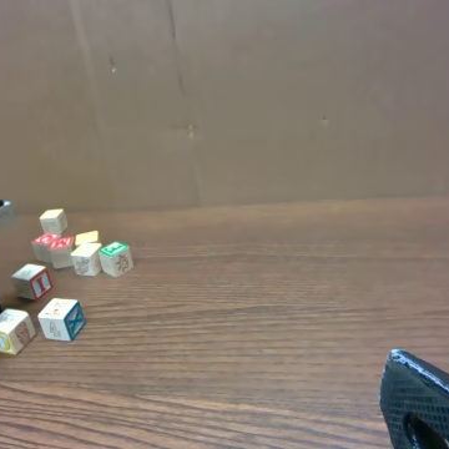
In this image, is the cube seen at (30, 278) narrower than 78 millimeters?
yes
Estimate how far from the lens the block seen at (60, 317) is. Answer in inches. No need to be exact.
I'd say 15 inches.
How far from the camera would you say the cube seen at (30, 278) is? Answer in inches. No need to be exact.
It's about 18 inches away.
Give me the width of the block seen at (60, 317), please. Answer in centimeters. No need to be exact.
4 centimeters, roughly.
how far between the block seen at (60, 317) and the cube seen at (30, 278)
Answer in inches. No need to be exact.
About 4 inches.
